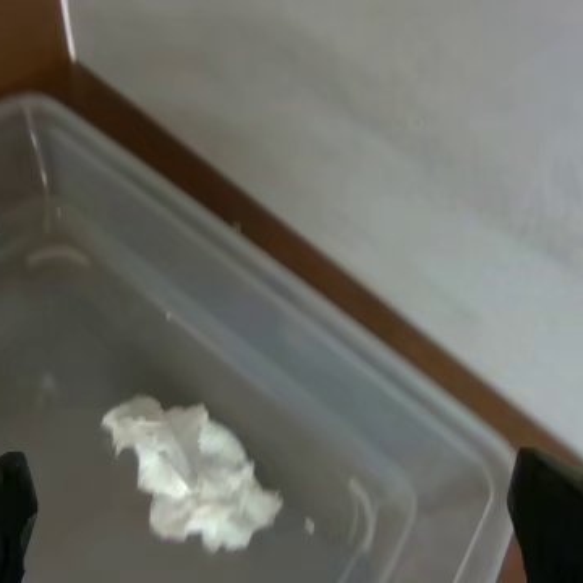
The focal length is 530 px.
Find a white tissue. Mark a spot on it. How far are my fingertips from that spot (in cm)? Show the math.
Where the fingertips would meet: at (271, 478), depth ≈ 9.5 cm
White tissue: at (212, 502), depth ≈ 27.6 cm
Ahead = object depth - fingertip depth = 27.6 - 9.5 = 18.1 cm
Right of the fingertips ≈ -3.2 cm
Down from the fingertips ≈ 7.7 cm
Total distance = √(ahead² + right² + down²) = √(18.1² + (-3.2)² + 7.7²) = 19.9 cm
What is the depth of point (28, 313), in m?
0.327
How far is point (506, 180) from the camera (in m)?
0.269
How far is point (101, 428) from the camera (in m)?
0.298
